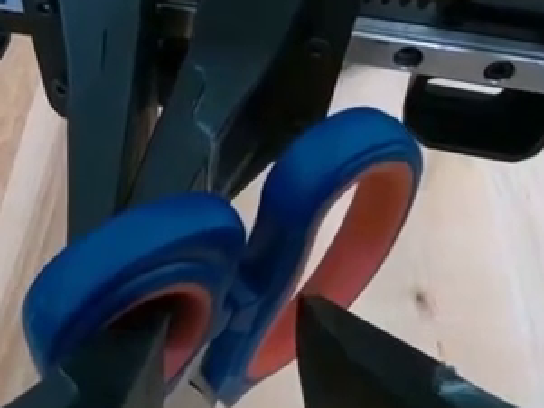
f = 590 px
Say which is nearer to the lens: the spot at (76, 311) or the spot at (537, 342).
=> Comparing the spot at (76, 311) and the spot at (537, 342), the smaller distance from the camera belongs to the spot at (76, 311).
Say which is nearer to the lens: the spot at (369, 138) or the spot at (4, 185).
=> Comparing the spot at (369, 138) and the spot at (4, 185), the smaller distance from the camera belongs to the spot at (369, 138).
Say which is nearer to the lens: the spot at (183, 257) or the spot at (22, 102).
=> Comparing the spot at (183, 257) and the spot at (22, 102), the smaller distance from the camera belongs to the spot at (183, 257).
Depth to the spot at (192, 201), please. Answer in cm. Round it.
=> The depth of the spot at (192, 201) is 9 centimetres.
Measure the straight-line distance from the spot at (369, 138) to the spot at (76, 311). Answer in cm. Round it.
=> The distance of the spot at (369, 138) from the spot at (76, 311) is about 6 centimetres.
